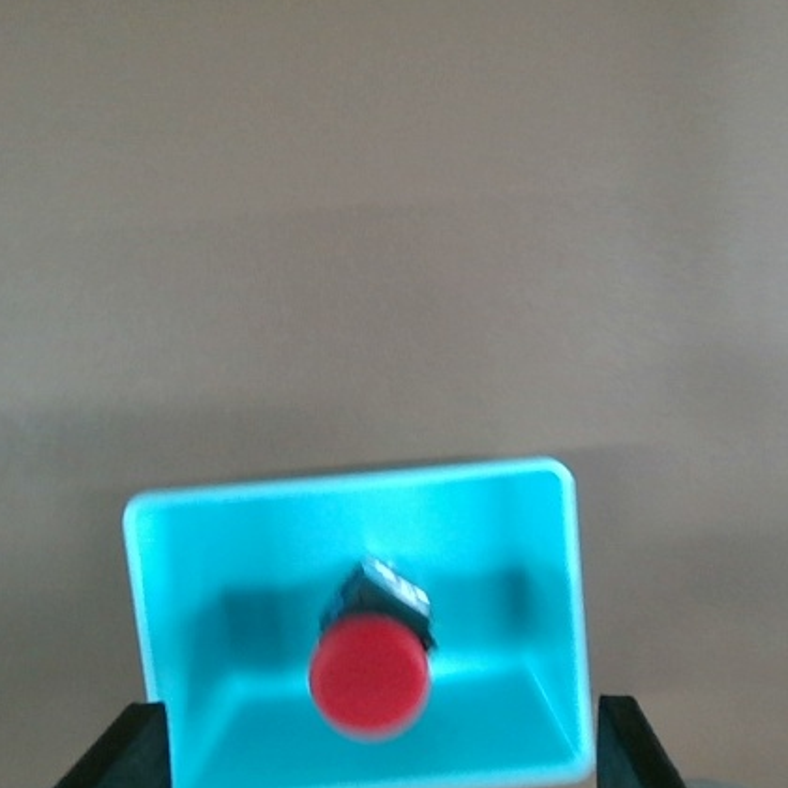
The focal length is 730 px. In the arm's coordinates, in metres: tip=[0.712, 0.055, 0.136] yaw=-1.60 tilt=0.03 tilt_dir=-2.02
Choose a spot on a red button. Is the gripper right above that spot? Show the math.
Red button: at (370, 670)
Going straight down, the gripper lands at: (400, 552)
Offset right in the image: about -0.009 m
Offset up in the image: about -0.018 m
Image right, in the arm's axes = (cos(yaw), sin(yaw)) = (cos(-1.60), sin(-1.60)) = (-0.029, -1.000)
Image up, in the arm's axes = (-sin(yaw), cos(yaw)) = (1.000, -0.029)
Move = offset right * image right + offset up * image up = -0.009 * (-0.029, -1.000) + (-0.018) * (1.000, -0.029) = (-0.018, 0.010) m
Goal = tip + move = (0.712, 0.055) + (-0.018, 0.010) = (0.694, 0.065) m
Length of the move = sqrt((-0.018)^2 + 0.010^2) = 0.021 m
Lined up (within 0.02 m)? 0.021 >= 0.02, so no
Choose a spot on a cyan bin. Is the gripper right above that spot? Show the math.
Cyan bin: at (166, 601)
Going straight down, the gripper lands at: (400, 552)
Offset right in the image: about -0.082 m
Offset up in the image: about 0.000 m
Image right, in the arm's axes = (cos(yaw), sin(yaw)) = (cos(-1.60), sin(-1.60)) = (-0.029, -1.000)
Image up, in the arm's axes = (-sin(yaw), cos(yaw)) = (1.000, -0.029)
Move = offset right * image right + offset up * image up = -0.082 * (-0.029, -1.000) + 0.000 * (1.000, -0.029) = (0.002, 0.082) m
Goal = tip + move = (0.712, 0.055) + (0.002, 0.082) = (0.714, 0.137) m
Length of the move = sqrt(0.002^2 + 0.082^2) = 0.082 m
Lined up (within 0.02 m)? 0.082 >= 0.02, so no
